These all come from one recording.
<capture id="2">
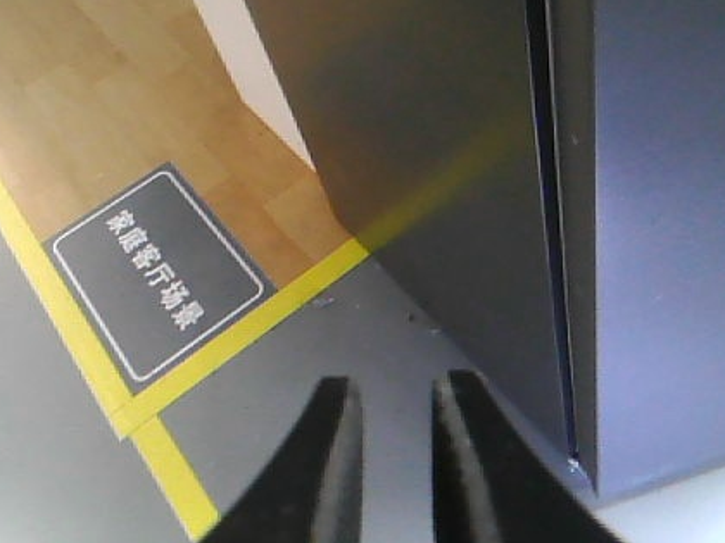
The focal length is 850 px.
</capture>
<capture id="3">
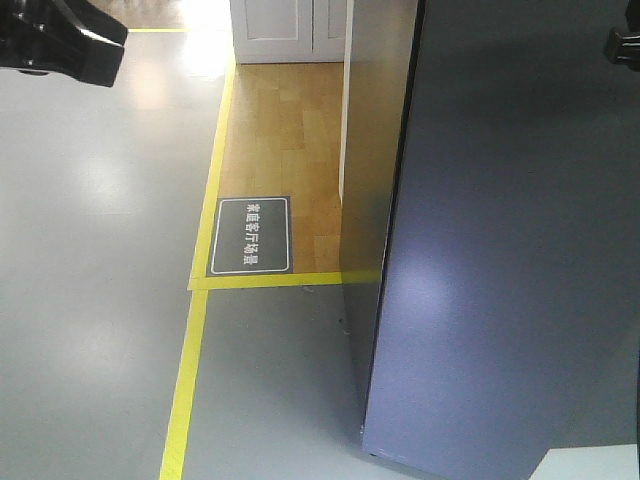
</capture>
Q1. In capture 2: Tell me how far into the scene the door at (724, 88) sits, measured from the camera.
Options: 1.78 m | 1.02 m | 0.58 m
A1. 0.58 m

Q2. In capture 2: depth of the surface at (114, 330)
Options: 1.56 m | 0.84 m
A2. 1.56 m

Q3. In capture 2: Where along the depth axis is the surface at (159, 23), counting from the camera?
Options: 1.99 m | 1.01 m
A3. 1.99 m

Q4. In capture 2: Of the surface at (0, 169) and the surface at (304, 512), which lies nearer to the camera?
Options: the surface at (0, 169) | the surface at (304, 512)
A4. the surface at (304, 512)

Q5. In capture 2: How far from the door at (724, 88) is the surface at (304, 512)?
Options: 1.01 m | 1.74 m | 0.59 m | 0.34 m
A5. 0.59 m

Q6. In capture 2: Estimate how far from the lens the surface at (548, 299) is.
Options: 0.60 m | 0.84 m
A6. 0.84 m

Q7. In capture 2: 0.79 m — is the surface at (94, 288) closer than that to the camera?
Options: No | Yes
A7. No

